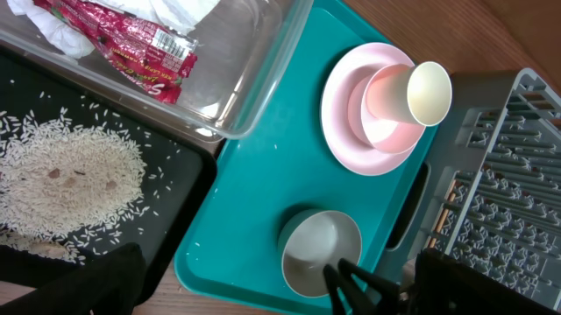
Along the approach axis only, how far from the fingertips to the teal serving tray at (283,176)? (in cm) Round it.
The teal serving tray at (283,176) is 26 centimeters ahead.
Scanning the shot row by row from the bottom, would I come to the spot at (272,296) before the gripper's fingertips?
Yes.
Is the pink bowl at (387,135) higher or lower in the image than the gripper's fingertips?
In the image, the pink bowl at (387,135) appears higher than the gripper's fingertips.
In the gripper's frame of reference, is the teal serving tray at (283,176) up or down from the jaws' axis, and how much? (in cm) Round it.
The up/down move of the end effector in its own frame that lines it up with the teal serving tray at (283,176) is 12 centimeters down.
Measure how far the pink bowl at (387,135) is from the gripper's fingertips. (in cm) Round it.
36 centimeters away.
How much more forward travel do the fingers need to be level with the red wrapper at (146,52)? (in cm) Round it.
It's 20 centimeters.
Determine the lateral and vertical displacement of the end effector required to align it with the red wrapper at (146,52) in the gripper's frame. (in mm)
To center the red wrapper at (146,52) on the tool axis, the gripper moves 122 millimeters to the left and 46 millimeters up.
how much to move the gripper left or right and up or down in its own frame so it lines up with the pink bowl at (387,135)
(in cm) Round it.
To center the pink bowl at (387,135) on the tool axis, the gripper moves 15 centimeters to the right and 8 centimeters down.
